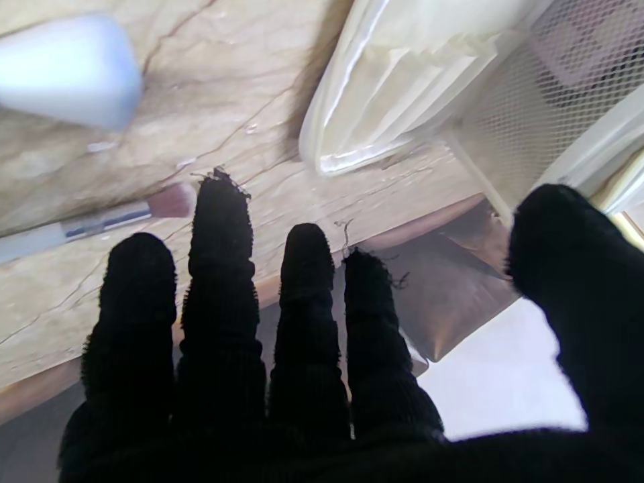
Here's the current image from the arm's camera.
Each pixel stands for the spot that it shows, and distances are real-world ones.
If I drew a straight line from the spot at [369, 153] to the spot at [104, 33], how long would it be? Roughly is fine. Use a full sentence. The spot at [369, 153] and the spot at [104, 33] are 0.18 m apart.
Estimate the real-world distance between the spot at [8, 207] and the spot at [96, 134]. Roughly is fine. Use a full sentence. Going straight from the spot at [8, 207] to the spot at [96, 134] covers 0.05 m.
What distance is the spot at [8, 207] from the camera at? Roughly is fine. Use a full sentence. Along the camera's viewing axis, the spot at [8, 207] is 0.14 m out.
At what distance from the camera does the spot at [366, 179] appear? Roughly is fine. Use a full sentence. Measured from the camera, the spot at [366, 179] is 0.35 m away.
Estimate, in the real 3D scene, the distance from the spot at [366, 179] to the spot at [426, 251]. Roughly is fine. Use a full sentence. A straight line from the spot at [366, 179] to the spot at [426, 251] would be 0.37 m long.
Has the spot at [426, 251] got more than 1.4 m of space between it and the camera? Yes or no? no
